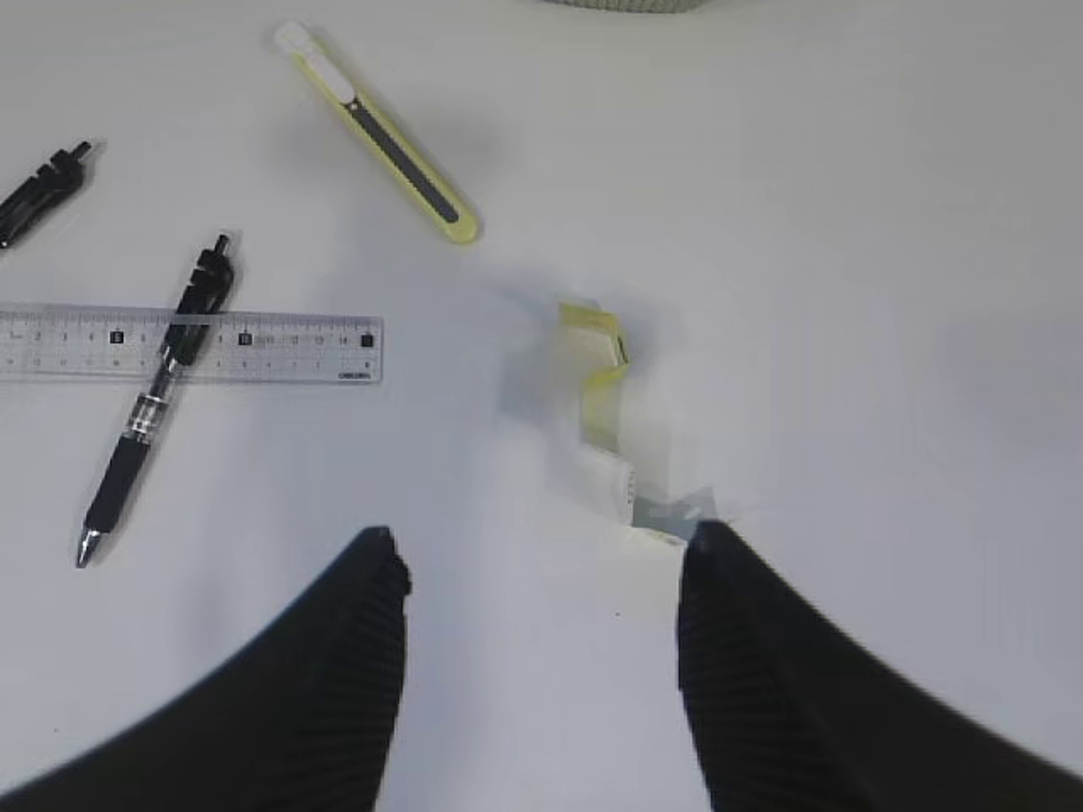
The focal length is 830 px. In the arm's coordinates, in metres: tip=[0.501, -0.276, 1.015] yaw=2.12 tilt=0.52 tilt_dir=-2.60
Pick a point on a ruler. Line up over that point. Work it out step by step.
Ruler: pixel (51, 342)
Going straight down, the gripper lands at: (525, 484)
Error right in the image: about -0.192 m
Error up in the image: about 0.060 m
Image right, in the arm's axes = (cos(yaw), sin(yaw)) = (cos(2.12), sin(2.12)) = (-0.522, 0.853)
Image up, in the arm's axes = (-sin(yaw), cos(yaw)) = (-0.853, -0.522)
Move = error right * image right + error up * image up = -0.192 * (-0.522, 0.853) + 0.060 * (-0.853, -0.522) = (0.049, -0.195) m
New position = tip + move = (0.501, -0.276) + (0.049, -0.195) = (0.550, -0.471) m
Distance to move = sqrt(0.049^2 + (-0.195)^2) = 0.201 m
Lined up already (within 0.02 m)? 0.201 >= 0.02, so no
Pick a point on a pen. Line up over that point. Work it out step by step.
Pen: pixel (212, 278)
Going straight down, the gripper lands at: (525, 484)
Error right in the image: about -0.132 m
Error up in the image: about 0.088 m
Image right, in the arm's axes = (cos(yaw), sin(yaw)) = (cos(2.12), sin(2.12)) = (-0.522, 0.853)
Image up, in the arm's axes = (-sin(yaw), cos(yaw)) = (-0.853, -0.522)
Move = error right * image right + error up * image up = -0.132 * (-0.522, 0.853) + 0.088 * (-0.853, -0.522) = (-0.006, -0.159) m
New position = tip + move = (0.501, -0.276) + (-0.006, -0.159) = (0.495, -0.435) m
Distance to move = sqrt((-0.006)^2 + (-0.159)^2) = 0.159 m
Lined up already (within 0.02 m)? 0.159 >= 0.02, so no
